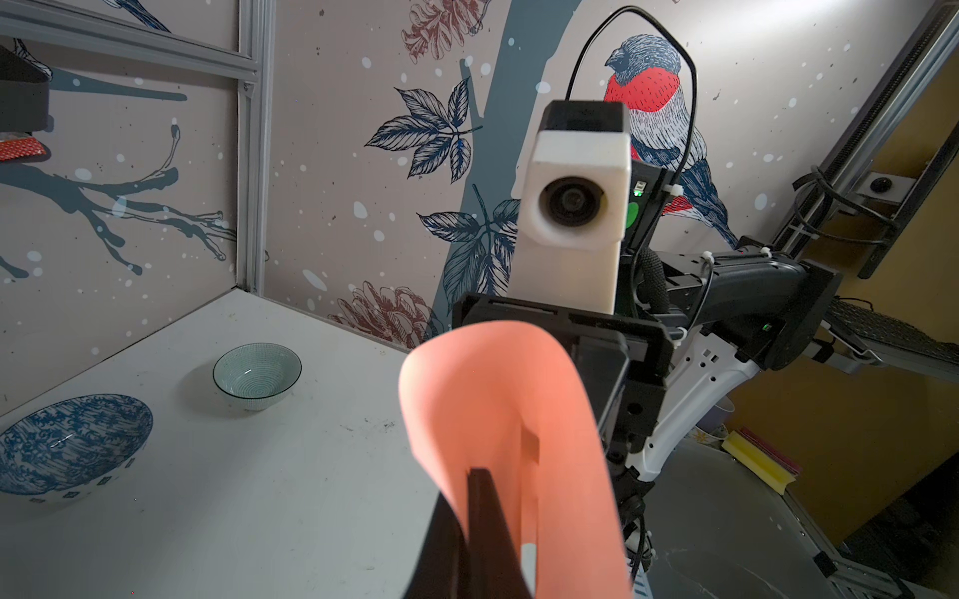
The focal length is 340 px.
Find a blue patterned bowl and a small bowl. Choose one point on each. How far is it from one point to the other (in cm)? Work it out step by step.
Blue patterned bowl: at (78, 431), depth ≈ 39.2 cm
Small bowl: at (257, 371), depth ≈ 54.2 cm
Offset in the image plane ≈ 12.0 cm
Depth offset = 54.2 − 39.2 = 15.0 cm
Straight-line distance = √(offset in the image plane² + depth offset²) = √(12.0² + 15.0²) = 19.2 cm
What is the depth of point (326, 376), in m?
0.616
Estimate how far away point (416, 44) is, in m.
0.579
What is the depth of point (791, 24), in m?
0.515
